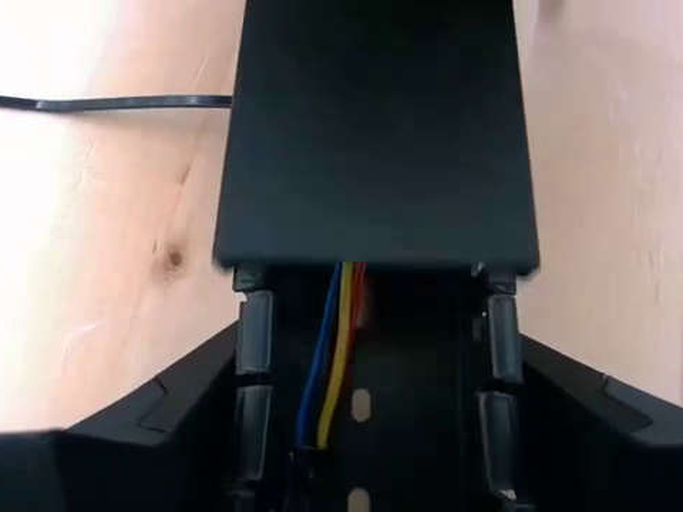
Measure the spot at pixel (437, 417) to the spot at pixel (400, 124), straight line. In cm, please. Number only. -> 5.5
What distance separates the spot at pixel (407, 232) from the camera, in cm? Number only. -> 7.6
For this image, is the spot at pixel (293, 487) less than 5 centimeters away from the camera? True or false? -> false
